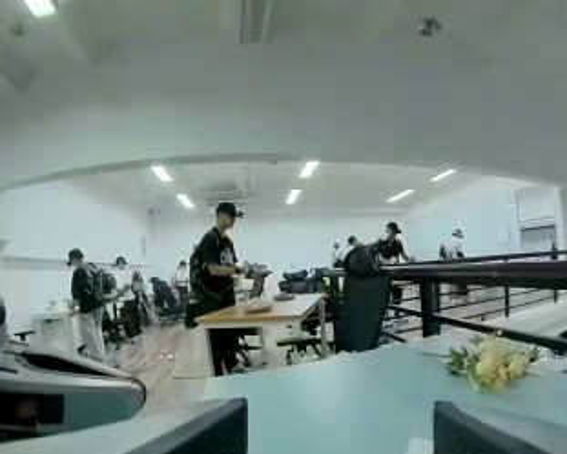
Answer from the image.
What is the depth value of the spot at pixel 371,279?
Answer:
Somewhere near 130.4 centimetres.
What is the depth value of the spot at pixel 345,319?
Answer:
Somewhere near 144.8 centimetres.
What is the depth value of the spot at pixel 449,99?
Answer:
Somewhere near 274.1 centimetres.
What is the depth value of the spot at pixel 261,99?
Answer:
Somewhere near 260.0 centimetres.
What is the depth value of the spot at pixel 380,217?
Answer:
Somewhere near 510.3 centimetres.
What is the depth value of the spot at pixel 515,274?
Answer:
Somewhere near 62.2 centimetres.
